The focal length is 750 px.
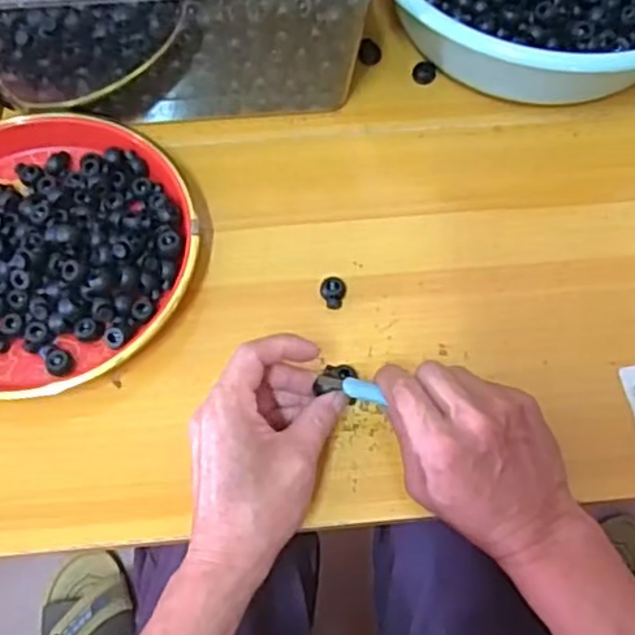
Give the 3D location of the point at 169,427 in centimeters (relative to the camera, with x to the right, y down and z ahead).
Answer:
(-9.6, 7.1, 48.9)

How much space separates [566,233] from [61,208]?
360mm

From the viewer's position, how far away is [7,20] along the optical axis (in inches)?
19.36

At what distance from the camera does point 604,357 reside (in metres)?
0.501

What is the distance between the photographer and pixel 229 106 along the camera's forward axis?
0.579 metres

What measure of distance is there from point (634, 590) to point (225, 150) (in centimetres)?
40.3

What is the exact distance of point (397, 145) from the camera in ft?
1.855

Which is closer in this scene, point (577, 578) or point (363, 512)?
point (577, 578)

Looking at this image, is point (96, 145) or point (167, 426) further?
point (96, 145)

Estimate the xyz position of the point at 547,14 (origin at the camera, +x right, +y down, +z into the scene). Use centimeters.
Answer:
(16.7, -22.0, 53.3)

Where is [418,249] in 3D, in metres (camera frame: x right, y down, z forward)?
(0.072, -0.049, 0.531)

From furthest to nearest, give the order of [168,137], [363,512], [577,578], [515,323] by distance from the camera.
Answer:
[168,137] > [515,323] > [363,512] > [577,578]

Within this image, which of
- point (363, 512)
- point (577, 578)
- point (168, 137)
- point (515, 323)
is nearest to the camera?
point (577, 578)

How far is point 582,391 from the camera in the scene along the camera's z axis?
49.3 cm

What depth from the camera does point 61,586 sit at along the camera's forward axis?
87.2 cm

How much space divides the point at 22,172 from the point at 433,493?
37.0cm

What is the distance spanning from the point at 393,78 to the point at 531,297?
0.207m

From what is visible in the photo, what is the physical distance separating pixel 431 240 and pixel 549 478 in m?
0.188

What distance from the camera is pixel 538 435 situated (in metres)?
0.431

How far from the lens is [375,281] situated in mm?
524

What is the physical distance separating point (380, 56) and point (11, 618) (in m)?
0.730

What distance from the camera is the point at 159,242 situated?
0.512 m

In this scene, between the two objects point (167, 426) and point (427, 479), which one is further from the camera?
point (167, 426)
